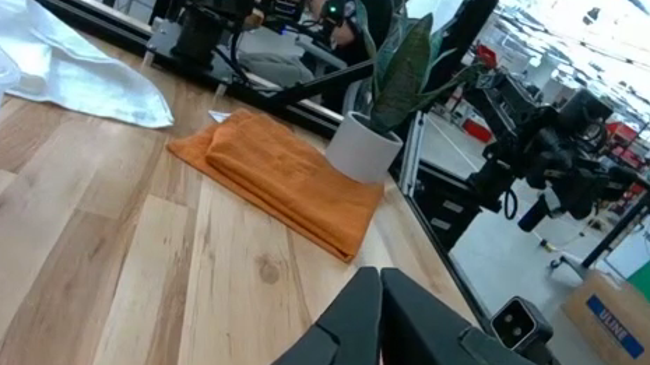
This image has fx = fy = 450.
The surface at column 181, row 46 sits 68.8 centimetres from the camera.
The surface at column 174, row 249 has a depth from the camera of 34.5 centimetres.
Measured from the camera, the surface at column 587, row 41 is 481.5 centimetres away.
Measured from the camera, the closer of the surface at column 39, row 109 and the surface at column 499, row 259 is the surface at column 39, row 109.
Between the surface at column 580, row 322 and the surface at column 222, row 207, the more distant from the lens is the surface at column 580, row 322.
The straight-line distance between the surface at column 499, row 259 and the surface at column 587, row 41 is 286.9 centimetres.
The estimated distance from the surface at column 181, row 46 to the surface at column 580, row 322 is 341.5 centimetres.
